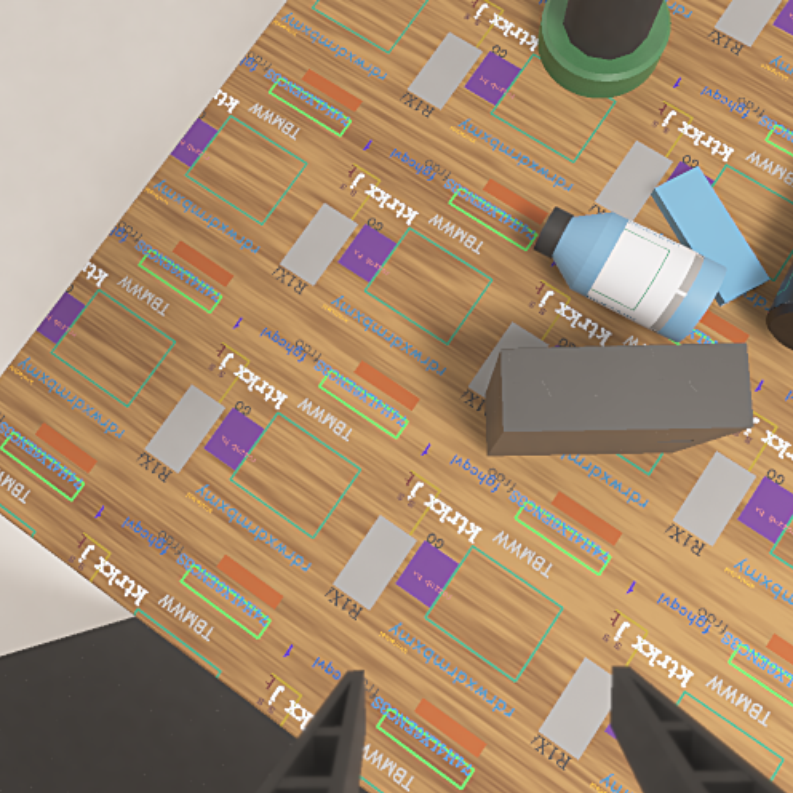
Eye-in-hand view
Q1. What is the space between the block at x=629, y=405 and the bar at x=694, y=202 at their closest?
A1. 6.9 centimetres

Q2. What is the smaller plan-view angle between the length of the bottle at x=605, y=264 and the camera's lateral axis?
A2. 30 deg

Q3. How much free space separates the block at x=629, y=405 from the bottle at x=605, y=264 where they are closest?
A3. 2.6 centimetres

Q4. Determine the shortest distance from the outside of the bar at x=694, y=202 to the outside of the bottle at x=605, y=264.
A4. 0.9 centimetres

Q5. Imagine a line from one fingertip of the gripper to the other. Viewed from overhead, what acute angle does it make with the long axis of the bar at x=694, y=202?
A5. 64 deg

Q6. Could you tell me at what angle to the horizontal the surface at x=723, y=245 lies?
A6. 0 deg

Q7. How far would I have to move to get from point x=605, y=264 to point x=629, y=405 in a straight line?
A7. 11.5 centimetres

